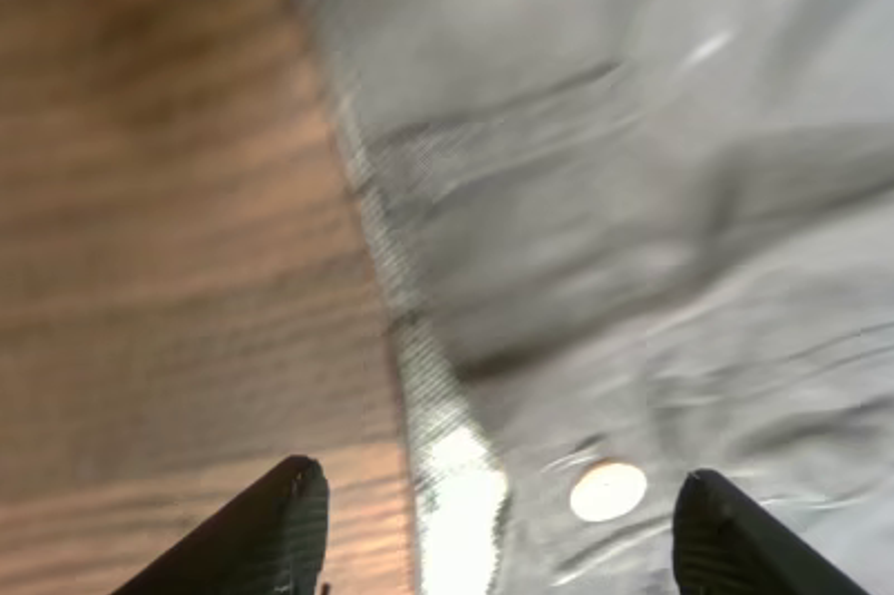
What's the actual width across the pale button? 0.020 meters
